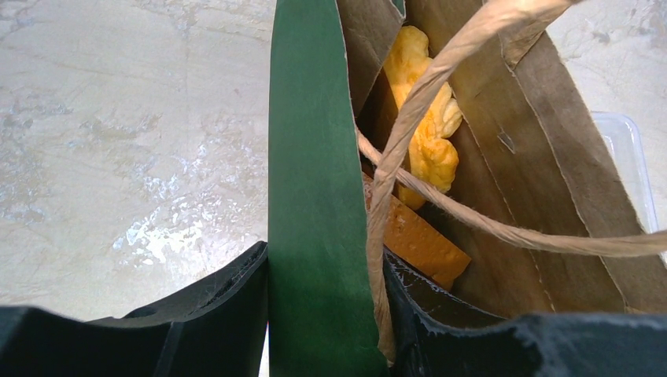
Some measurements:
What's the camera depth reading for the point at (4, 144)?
I'd say 31.7 centimetres.

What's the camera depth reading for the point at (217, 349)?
I'd say 7.7 centimetres.

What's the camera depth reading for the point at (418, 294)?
I'd say 8.7 centimetres.

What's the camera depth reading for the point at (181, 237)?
I'd say 31.9 centimetres.

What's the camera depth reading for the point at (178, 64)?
I'd say 34.8 centimetres.

